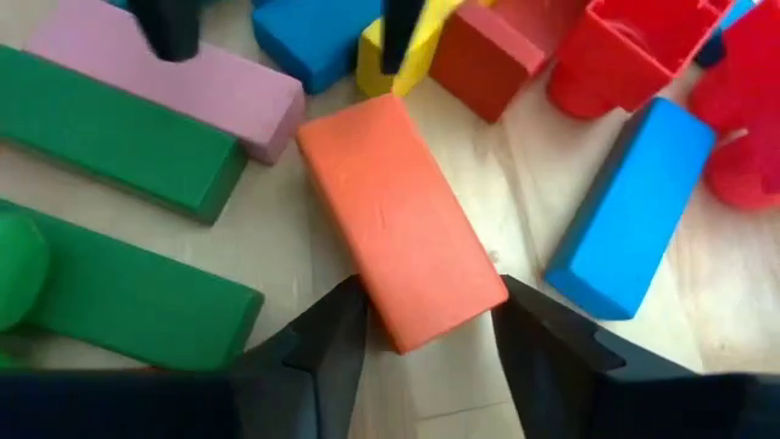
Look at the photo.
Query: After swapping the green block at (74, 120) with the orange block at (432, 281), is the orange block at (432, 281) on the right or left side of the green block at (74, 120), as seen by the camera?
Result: Left
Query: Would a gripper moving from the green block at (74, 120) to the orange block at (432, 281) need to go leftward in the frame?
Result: No
